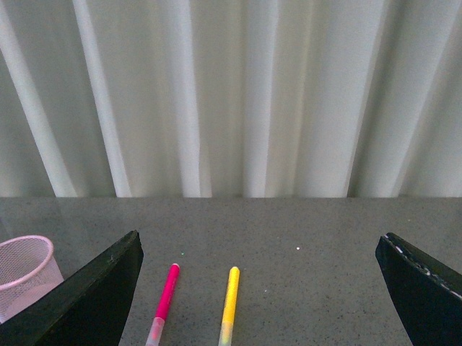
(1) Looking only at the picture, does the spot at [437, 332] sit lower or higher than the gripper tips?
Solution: lower
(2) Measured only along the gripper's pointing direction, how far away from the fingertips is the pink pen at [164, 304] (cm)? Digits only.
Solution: 17.5
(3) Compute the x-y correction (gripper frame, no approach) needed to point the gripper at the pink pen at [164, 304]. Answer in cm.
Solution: left by 10.0, then down by 27.9
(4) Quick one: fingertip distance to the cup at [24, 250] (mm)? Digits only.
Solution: 391
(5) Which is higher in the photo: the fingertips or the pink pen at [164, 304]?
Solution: the fingertips
